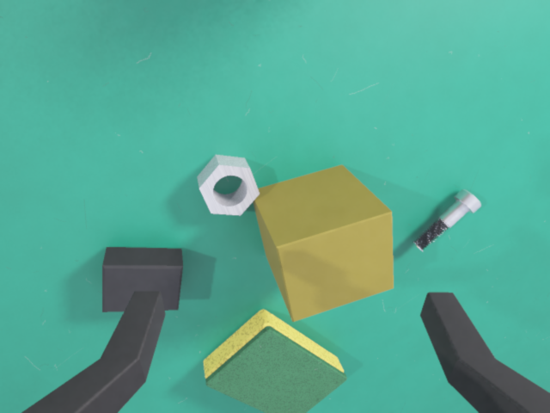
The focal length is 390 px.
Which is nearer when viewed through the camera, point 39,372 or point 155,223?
point 155,223

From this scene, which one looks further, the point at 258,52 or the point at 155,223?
the point at 155,223

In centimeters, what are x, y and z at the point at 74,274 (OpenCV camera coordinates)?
(-13.1, 4.4, 25.1)

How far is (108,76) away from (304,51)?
4.25 inches

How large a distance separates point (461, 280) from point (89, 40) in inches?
13.54

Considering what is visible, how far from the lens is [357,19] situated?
220mm

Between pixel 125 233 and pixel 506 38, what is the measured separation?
0.907 ft

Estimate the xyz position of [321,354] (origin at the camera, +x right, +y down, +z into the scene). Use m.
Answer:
(0.040, 0.127, 0.331)

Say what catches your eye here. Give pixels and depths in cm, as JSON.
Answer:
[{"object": "sponge", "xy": [272, 367], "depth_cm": 30.6}, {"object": "block", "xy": [325, 240], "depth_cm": 20.3}, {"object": "bolt", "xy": [449, 218], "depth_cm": 29.4}, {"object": "nut", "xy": [229, 200], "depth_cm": 24.4}]

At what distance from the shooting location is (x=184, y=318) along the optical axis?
0.292 m

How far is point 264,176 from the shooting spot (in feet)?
0.828

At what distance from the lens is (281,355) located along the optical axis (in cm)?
30.2

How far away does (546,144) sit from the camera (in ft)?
0.990

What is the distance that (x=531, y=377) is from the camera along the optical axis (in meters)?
0.476

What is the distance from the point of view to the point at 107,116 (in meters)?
0.211

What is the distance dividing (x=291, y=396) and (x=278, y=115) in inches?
9.36

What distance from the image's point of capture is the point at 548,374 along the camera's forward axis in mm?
484

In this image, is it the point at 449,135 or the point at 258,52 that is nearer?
the point at 258,52
